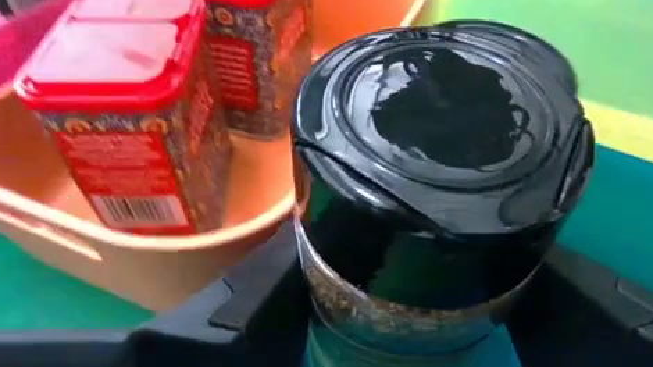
- Estimate, in the real 3D scene, the distance from the point at (81, 288) to the lid @ (443, 111).
[1] 34.3 centimetres
[2] 17.4 centimetres
- [2] 17.4 centimetres
- Estimate, in the real 3D scene, the distance from the point at (460, 171) to the black-lidded spice jar @ (439, 174). I need it in centimeters.
- 0.3 centimetres
- Estimate, in the real 3D scene, the distance from the point at (575, 153) to the point at (514, 54).
[1] 4.7 centimetres
[2] 1.0 centimetres
[3] 2.2 centimetres
[4] 0.5 centimetres
- [3] 2.2 centimetres
- Estimate, in the real 3D scene, the distance from the point at (159, 163) to the point at (357, 177).
[1] 22.2 centimetres
[2] 5.6 centimetres
[3] 11.1 centimetres
[4] 2.8 centimetres
- [3] 11.1 centimetres
